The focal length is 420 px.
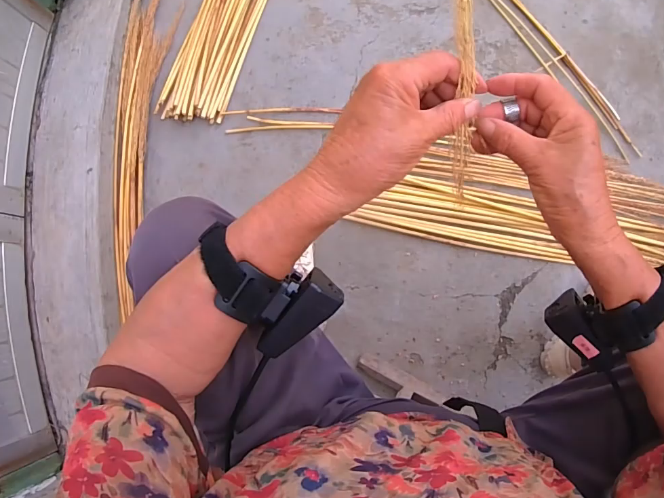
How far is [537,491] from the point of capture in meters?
0.21

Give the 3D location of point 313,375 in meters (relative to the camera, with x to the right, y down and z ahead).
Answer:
(-0.020, 0.123, 0.397)

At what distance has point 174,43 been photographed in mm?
809

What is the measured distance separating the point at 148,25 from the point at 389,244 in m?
0.72

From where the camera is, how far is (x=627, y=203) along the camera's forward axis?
64.8cm

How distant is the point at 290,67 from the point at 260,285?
0.63 metres

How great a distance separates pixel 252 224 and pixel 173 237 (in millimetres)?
107

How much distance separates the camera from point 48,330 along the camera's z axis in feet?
2.54

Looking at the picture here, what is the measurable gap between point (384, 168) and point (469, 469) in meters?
0.21

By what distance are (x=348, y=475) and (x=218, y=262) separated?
0.16 meters

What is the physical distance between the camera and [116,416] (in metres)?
0.22

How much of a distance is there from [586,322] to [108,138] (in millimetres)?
884

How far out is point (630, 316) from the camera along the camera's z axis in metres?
0.22

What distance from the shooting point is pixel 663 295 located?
0.21 meters

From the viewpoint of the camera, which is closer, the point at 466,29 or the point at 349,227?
the point at 466,29

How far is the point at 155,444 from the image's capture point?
0.22 metres

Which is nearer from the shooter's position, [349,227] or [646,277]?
[646,277]

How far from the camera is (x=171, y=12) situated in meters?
0.81

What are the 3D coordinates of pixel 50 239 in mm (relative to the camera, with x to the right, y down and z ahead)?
(-626, -5, 770)

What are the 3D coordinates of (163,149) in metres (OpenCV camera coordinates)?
(-0.358, -0.198, 0.806)

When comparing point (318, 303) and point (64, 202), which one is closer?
point (318, 303)
